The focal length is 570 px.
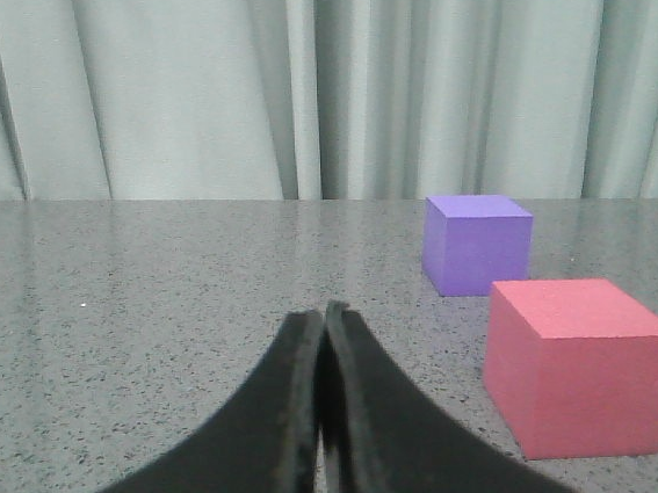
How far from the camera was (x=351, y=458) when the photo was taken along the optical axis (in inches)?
2.82

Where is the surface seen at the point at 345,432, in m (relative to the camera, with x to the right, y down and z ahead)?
(0.002, 0.025, 0.079)

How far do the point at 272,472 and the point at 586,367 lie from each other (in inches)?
8.38

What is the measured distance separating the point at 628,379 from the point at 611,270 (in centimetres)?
24.4

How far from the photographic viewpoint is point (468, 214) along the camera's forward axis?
39.7 centimetres

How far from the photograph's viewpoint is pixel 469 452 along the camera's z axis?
0.07m

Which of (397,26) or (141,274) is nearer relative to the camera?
(141,274)

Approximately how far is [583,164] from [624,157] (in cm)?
4.8

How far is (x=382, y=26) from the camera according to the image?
0.62 metres

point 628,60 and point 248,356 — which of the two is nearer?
point 248,356

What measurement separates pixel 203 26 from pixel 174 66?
0.178 feet

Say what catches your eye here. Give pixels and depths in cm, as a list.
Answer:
- pink-red cube (579,363): 24.0 cm
- purple cube (478,244): 39.8 cm

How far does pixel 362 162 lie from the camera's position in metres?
0.66

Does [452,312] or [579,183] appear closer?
[452,312]

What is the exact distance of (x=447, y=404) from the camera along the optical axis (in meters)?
0.29

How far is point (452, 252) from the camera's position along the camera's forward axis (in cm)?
40.0

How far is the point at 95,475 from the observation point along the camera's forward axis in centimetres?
24.3

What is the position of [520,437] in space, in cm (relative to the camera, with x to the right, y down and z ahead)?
(8.5, 8.5, 26.0)
